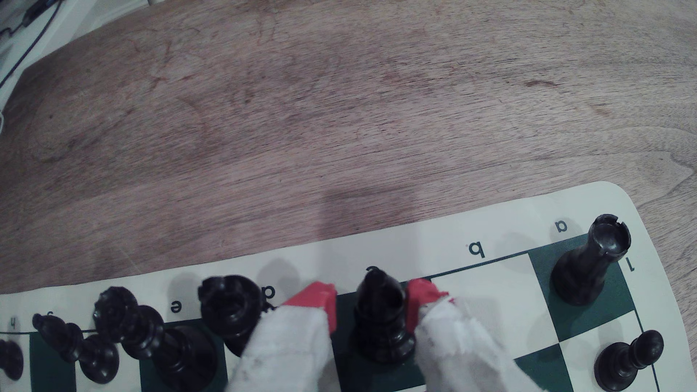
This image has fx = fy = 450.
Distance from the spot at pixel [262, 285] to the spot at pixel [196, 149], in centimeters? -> ~8.0 cm
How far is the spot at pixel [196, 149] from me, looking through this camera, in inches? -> Approximately 7.6 in.
